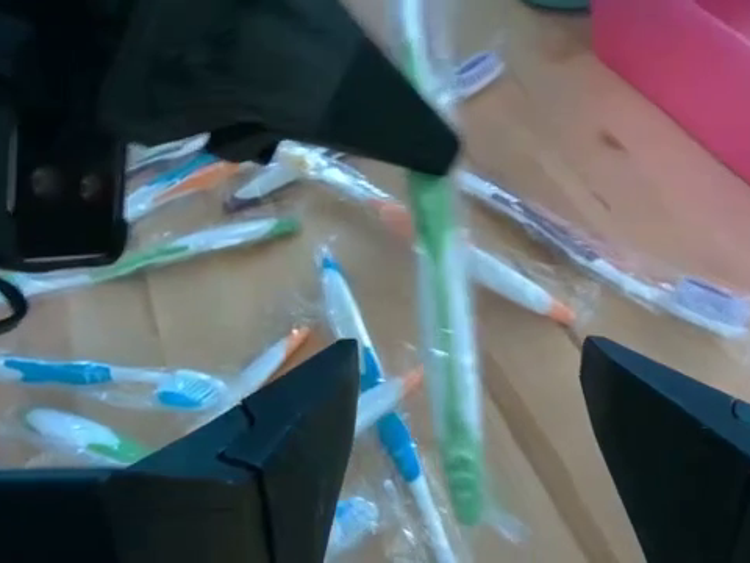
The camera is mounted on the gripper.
(1) After rotating the photo 90 degrees counterclockwise, is the green toothbrush seen at (x=444, y=294) lower or higher than the blue-bristled toothbrush seen at (x=180, y=390)?
Solution: higher
(2) If I stand where the camera is, which way do I move my hand to go from the blue-bristled toothbrush seen at (x=180, y=390) to the green toothbrush seen at (x=444, y=294), left or right?
Solution: right
(3) If this photo were flipped upside down, would the blue-bristled toothbrush seen at (x=180, y=390) appear above the green toothbrush seen at (x=444, y=294)?
Solution: yes
(4) Would the blue-bristled toothbrush seen at (x=180, y=390) need a longer hook than the green toothbrush seen at (x=444, y=294) to pull it in to the camera?
Solution: yes
